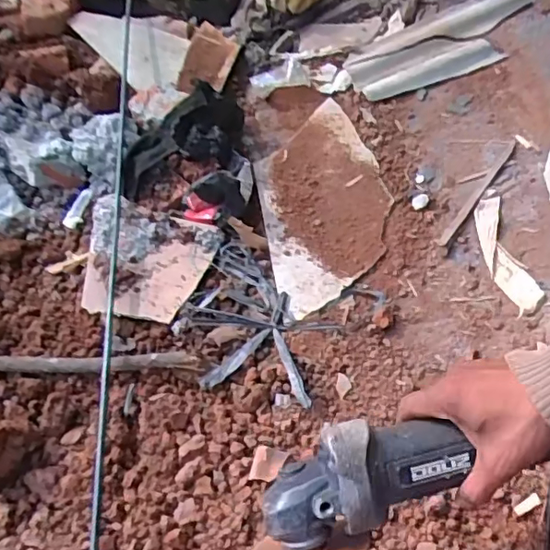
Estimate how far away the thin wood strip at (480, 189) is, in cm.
82.4
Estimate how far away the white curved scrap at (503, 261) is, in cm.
74.9
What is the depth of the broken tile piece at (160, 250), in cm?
76.9
